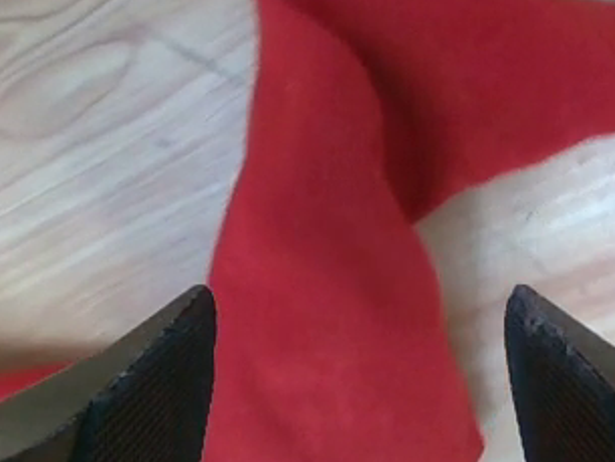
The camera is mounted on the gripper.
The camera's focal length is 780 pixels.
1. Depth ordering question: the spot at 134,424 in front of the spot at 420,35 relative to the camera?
Yep
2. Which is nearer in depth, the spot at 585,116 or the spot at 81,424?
The spot at 81,424
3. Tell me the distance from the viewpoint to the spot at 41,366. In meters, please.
0.238 m
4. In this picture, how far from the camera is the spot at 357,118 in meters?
0.169 m
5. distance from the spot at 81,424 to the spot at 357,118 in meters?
0.099 m
